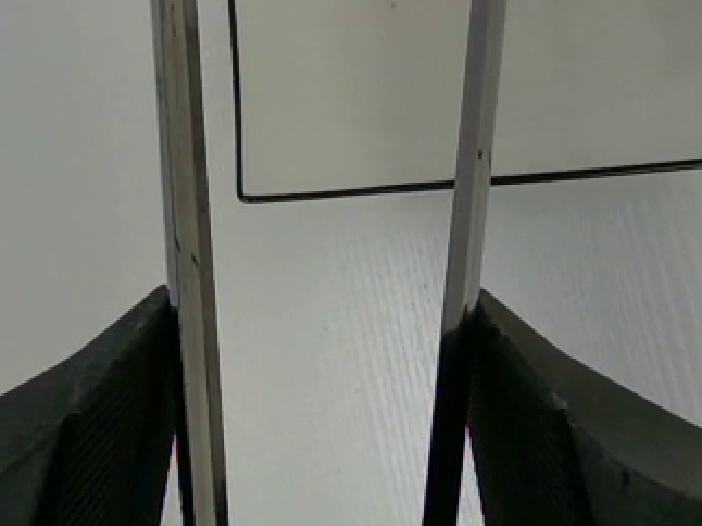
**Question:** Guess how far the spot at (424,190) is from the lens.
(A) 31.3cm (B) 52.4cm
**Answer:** (A)

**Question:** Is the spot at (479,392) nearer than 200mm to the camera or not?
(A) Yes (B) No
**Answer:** (A)

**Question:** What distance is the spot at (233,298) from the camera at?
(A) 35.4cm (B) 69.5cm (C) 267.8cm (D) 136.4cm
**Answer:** (A)

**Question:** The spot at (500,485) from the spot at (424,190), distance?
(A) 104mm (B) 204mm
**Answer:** (B)

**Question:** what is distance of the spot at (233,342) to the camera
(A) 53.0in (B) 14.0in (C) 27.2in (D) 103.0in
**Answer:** (B)

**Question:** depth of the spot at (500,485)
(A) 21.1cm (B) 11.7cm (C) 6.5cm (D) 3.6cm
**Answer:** (B)

